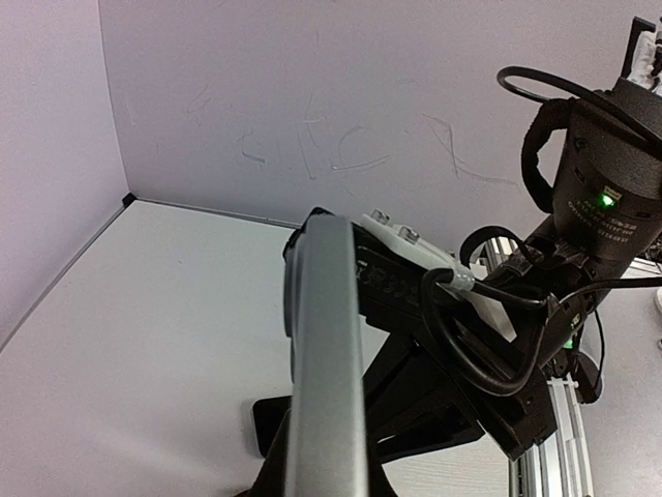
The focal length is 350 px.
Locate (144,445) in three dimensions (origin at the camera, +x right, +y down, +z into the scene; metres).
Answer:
(-0.197, 0.225, 0.313)

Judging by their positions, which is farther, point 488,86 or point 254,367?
point 488,86

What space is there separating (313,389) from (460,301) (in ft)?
0.316

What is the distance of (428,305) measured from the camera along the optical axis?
100mm

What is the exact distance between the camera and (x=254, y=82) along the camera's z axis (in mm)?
514

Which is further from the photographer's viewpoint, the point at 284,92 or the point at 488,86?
the point at 284,92

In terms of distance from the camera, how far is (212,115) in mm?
562

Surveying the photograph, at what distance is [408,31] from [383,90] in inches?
3.88

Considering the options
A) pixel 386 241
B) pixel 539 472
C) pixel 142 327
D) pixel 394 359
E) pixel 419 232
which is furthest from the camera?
pixel 419 232

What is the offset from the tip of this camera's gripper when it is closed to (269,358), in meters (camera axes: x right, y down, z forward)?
(-0.065, 0.092, 0.328)

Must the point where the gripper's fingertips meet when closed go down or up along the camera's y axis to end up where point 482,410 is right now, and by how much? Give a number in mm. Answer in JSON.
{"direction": "down", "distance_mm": 20}

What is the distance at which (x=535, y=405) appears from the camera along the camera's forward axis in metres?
0.117

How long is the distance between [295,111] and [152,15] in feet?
0.999

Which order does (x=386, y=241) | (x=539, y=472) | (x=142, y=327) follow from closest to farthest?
(x=386, y=241) < (x=539, y=472) < (x=142, y=327)

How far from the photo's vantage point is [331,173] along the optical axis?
591mm

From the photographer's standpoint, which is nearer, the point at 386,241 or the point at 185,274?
the point at 386,241

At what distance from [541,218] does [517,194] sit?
0.076 meters

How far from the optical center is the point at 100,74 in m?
0.517

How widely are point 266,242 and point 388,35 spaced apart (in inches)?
14.98

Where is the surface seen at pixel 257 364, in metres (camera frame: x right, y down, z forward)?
(-0.079, 0.151, 0.413)

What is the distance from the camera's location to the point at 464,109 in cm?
47.8

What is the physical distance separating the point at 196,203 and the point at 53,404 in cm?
46.7

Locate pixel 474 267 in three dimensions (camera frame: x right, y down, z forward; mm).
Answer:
(268, 44, 579)

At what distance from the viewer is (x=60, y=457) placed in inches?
10.90

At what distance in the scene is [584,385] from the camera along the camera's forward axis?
1.228 feet

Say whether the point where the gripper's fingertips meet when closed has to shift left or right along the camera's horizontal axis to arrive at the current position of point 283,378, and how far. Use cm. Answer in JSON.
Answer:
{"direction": "left", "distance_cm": 4.5}

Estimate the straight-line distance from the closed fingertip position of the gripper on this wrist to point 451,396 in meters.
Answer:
0.073
